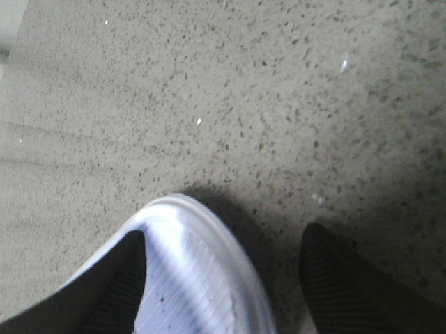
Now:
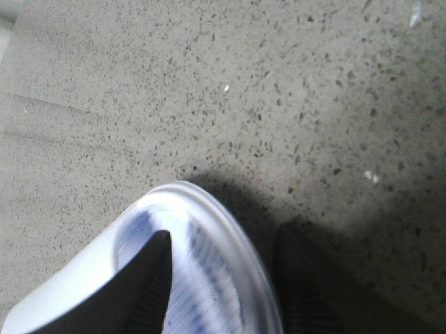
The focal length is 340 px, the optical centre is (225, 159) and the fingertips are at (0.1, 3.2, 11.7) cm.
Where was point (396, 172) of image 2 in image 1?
[336, 195]
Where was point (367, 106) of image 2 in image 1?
[311, 138]
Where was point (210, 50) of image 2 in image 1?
[184, 87]
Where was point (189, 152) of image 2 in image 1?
[169, 178]
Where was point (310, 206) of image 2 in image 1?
[271, 225]
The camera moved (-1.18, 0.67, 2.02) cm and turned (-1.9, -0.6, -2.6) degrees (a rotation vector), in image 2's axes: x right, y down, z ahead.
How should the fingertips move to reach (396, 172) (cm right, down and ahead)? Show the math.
Match in image 1: (336, 195)
Lens distortion: small
Corrected for the turn = (336, 195) rotated by (1.9, 0.6, 2.6) degrees = (338, 189)
Shift in x = 338 - 396 = -58 px
Pixels from centre = 338 - 225 = 113 px
Depth = (focal length * move right - pixels from centre * move ahead) / shift = (340 * (-1.18) - 113 * 2.02) / (-58) = (-401.2 - 228.26) / (-58) = -629.46 / (-58) = 10.9 cm
Right of the camera = (x - centre x) * depth / focal length = (396 - 225) * 10.9 / 340 = 5.5 cm
Down from the camera = (y - centre y) * depth / focal length = (172 - 159) * 10.9 / 340 = 0.4 cm
From the fingertips = (right, down, depth) - fingertips = (5.5, 0.4, 10.9) - (0.1, 3.2, 11.7) = (5.4, -2.8, -0.8) cm
Would closing now pinch that exact spot? no
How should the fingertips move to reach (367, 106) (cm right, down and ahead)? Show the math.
Match in image 1: (311, 138)
Lens distortion: small
Corrected for the turn = (311, 138) rotated by (1.9, 0.6, 2.6) degrees = (316, 131)
Shift in x = 316 - 367 = -51 px
Pixels from centre = 316 - 225 = 91 px
Depth = (focal length * move right - pixels from centre * move ahead) / shift = (340 * (-1.18) - 91 * 2.02) / (-51) = (-401.2 - 183.82) / (-51) = -585.02 / (-51) = 11.5 cm
Right of the camera = (x - centre x) * depth / focal length = (367 - 225) * 11.5 / 340 = 4.8 cm
Down from the camera = (y - centre y) * depth / focal length = (106 - 159) * 11.5 / 340 = -1.8 cm
From the fingertips = (right, down, depth) - fingertips = (4.8, -1.8, 11.5) - (0.1, 3.2, 11.7) = (4.7, -5.0, -0.2) cm
Would closing now pinch that exact spot? no
